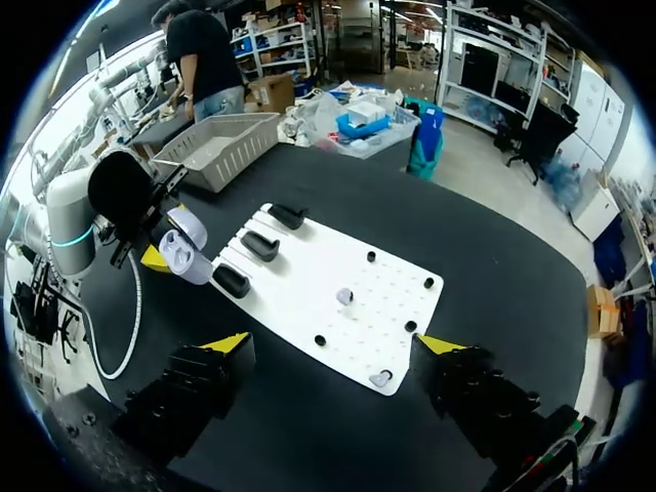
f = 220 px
What's the depth of the spot at (460, 122) in this frame? Report lengths in cm. Answer in JSON.
=> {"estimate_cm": 216.6}
I'd like the distance from the camera to the spot at (517, 245). Report lengths in cm. Answer in JSON.
=> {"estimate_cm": 27.6}
I'd like to know which is nearer the camera: the spot at (365, 197) or the spot at (324, 369). Answer in JSON.
=> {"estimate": "spot at (324, 369)"}
Give the depth of the spot at (496, 190) relative to the camera. Report lengths in cm. Answer in JSON.
=> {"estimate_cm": 143.3}
I'm wondering how far the spot at (365, 197) is from the spot at (454, 369). Report lengths in cm. Answer in JSON.
=> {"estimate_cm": 32.0}
Identify the one closer to the camera: the spot at (454, 369) or the spot at (479, 177). Answer in JSON.
=> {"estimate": "spot at (454, 369)"}
For the log: distance between the spot at (496, 190) and the spot at (324, 369)? Report lengths in cm. Answer in JSON.
=> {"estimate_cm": 202.5}
